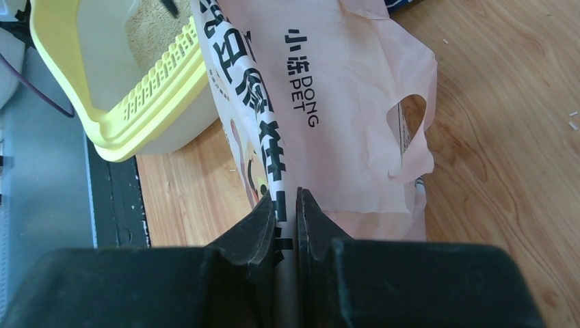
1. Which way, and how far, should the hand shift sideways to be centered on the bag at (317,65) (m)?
0.023m right, more or less.
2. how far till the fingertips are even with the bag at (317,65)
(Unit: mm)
Looks like 75mm.
